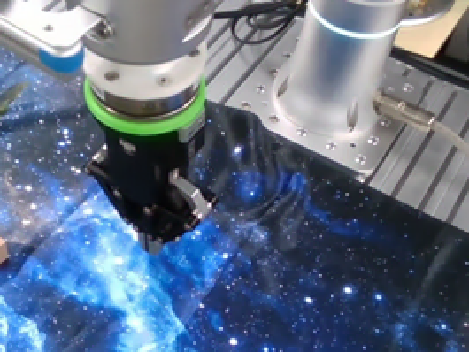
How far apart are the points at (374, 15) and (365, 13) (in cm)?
1.2
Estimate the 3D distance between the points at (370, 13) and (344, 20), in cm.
3.4
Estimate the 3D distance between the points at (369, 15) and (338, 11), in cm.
3.8
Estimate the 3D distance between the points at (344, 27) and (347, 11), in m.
0.023
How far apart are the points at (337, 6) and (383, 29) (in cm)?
6.7
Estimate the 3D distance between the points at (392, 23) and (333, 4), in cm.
8.0
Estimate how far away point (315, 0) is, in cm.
103.2
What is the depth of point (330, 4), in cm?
100.4
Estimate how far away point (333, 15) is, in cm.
100.9
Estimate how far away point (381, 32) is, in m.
1.018
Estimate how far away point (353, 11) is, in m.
0.991
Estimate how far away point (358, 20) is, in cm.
99.9
